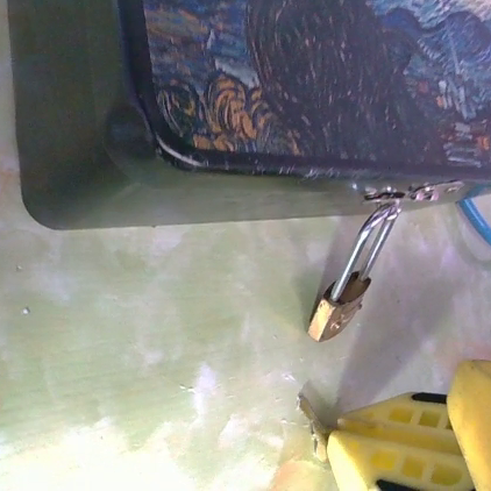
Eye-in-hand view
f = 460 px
[INFO] fingertips to the painted tin box at x=333, y=37 along approach axis: 6.6 centimetres
[INFO] jaw alignment to the painted tin box at x=333, y=37: 3.0 centimetres to the right, 5.3 centimetres up
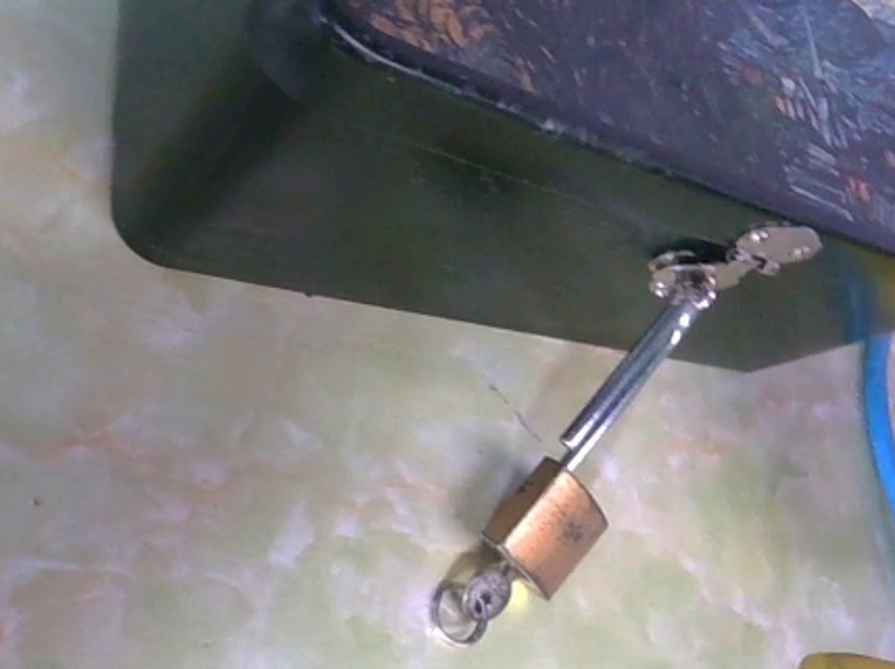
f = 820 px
[INFO] fingertips to the little latch at x=733, y=263 along approach axis: 10.1 centimetres
[INFO] jaw alignment to the little latch at x=733, y=263: 7.7 centimetres to the right, 0.9 centimetres up
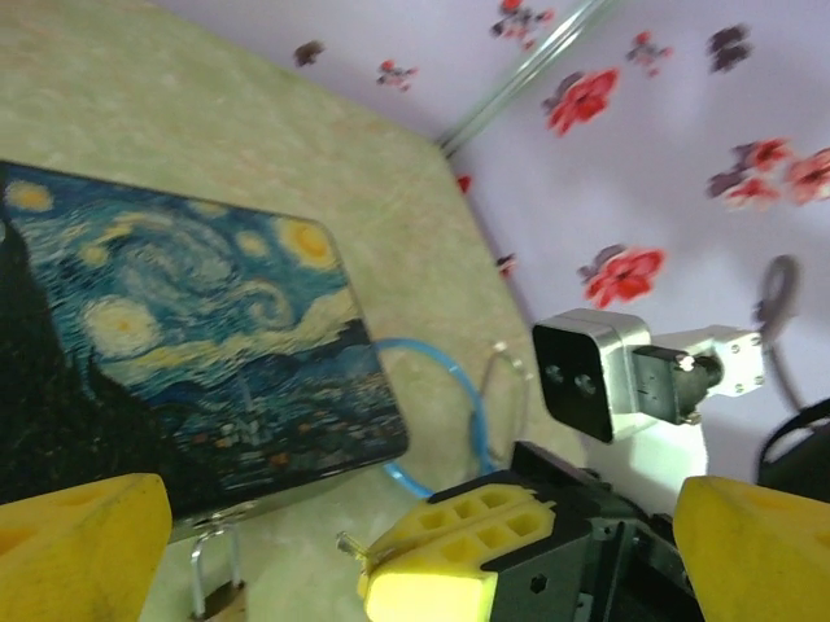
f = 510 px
[INFO] fingertips to the padlock at x=215, y=591 along approach axis: 8.5 centimetres
[INFO] jaw alignment to the padlock at x=215, y=591: 10.5 centimetres to the left, 17.9 centimetres down
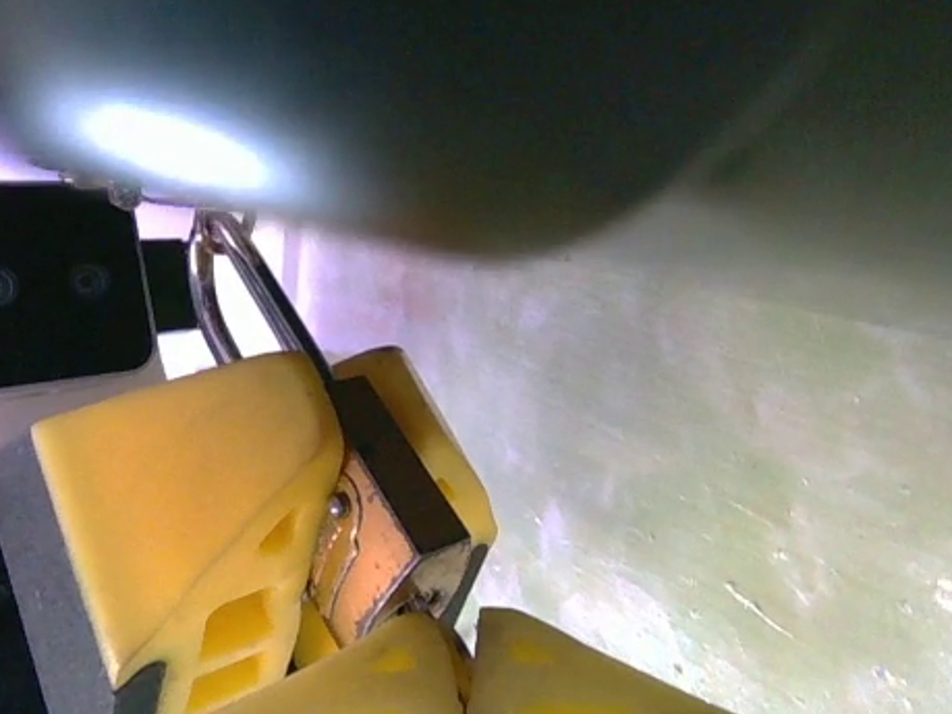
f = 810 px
[INFO] jaw alignment to the padlock at x=380, y=534: 0.9 centimetres to the left, 1.4 centimetres up
